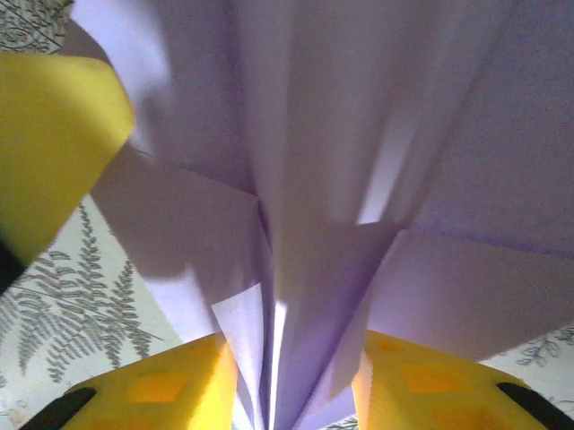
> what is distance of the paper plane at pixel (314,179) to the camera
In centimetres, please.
10.1
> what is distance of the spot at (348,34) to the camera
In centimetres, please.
8.8
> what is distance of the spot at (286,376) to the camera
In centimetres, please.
11.1
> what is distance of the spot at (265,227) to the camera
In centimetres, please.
11.1
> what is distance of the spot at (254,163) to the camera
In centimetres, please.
10.7
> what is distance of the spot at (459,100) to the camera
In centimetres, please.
8.5
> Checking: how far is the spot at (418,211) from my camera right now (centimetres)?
9.6
